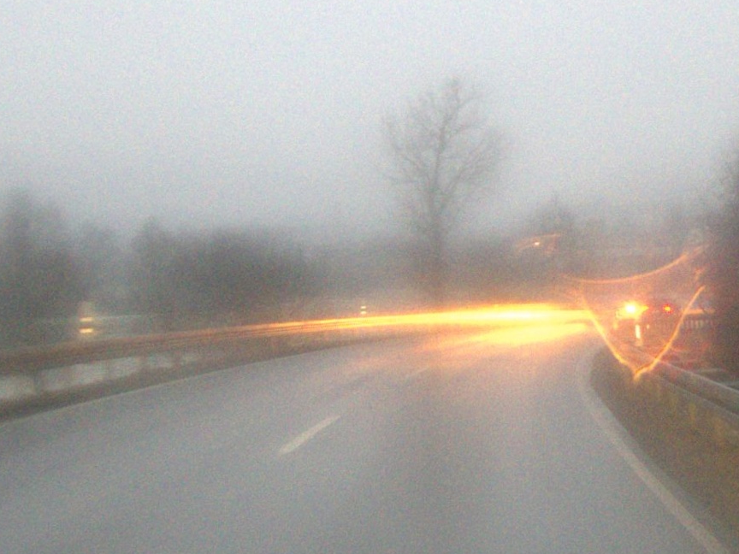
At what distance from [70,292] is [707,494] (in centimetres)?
1167

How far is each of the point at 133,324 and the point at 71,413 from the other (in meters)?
3.46

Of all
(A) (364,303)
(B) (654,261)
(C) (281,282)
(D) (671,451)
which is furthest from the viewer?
(C) (281,282)

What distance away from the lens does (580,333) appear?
2027 centimetres

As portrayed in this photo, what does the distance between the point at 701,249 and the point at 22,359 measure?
20048mm

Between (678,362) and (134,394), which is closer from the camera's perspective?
(678,362)

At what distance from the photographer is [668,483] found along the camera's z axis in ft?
37.1

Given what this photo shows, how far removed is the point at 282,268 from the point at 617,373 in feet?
141

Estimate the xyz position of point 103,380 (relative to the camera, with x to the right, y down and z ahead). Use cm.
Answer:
(-426, 157, 2242)

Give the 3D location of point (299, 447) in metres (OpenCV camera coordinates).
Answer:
(-0.68, 1.60, 13.65)

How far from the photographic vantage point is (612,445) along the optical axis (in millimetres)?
14587

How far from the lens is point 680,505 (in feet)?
33.7

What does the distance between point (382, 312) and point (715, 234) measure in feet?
47.1

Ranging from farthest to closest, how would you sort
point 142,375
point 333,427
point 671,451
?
point 142,375 > point 333,427 > point 671,451

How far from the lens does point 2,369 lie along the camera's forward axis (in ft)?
54.6

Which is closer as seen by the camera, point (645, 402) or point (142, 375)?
point (645, 402)

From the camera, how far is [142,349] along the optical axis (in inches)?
898

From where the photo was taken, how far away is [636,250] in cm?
2019

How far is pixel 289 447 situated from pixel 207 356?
15.2 meters

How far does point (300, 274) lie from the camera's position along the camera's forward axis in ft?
205

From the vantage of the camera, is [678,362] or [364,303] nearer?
[678,362]

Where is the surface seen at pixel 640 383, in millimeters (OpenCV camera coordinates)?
(3999, 1500, 20198)

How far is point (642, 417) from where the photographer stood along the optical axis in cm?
1809
